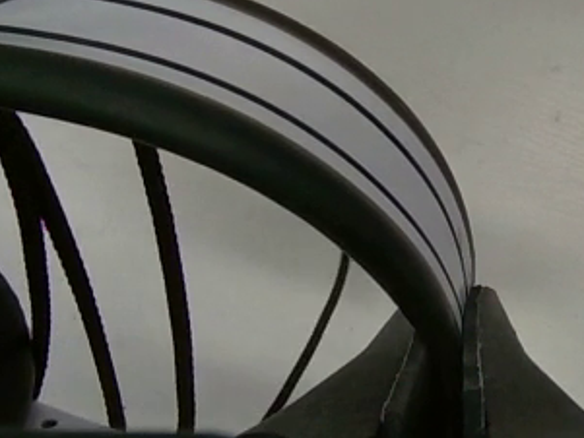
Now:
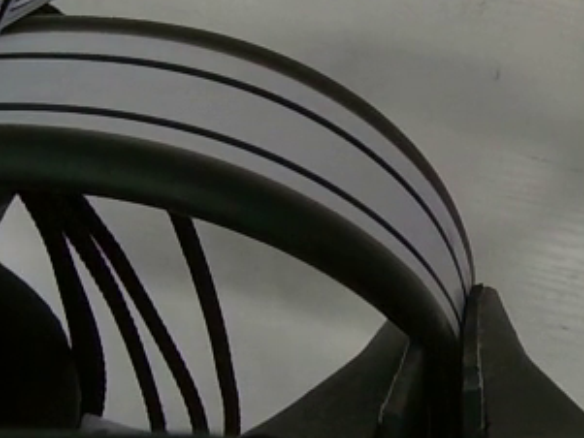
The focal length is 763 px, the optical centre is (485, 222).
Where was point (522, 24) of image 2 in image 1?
[581, 85]
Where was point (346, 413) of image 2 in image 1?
on the gripper
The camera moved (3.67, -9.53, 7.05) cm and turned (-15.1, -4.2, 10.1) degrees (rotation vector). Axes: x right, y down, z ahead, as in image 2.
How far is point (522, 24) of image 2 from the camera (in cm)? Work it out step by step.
Same point in image 1: (581, 85)
Lens distortion: small
Without the rotation = (581, 85) rotated by (15.1, 4.2, -10.1) degrees = (603, -163)
Disparity in y = -163 - 24 = -187 px
Pixels from centre = -163 - 222 = -385 px
Depth = (focal length * move down - pixels from centre * move ahead) / disparity = (763 * (-9.53) - (-385) * 7.05) / (-187) = (-7271.39 - (-2714.25)) / (-187) = -4557.14 / (-187) = 24.4 cm
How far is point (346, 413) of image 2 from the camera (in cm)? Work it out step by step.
Same point in image 1: it moves with the camera, so can't triangulate
Depth ~ 8.5 cm
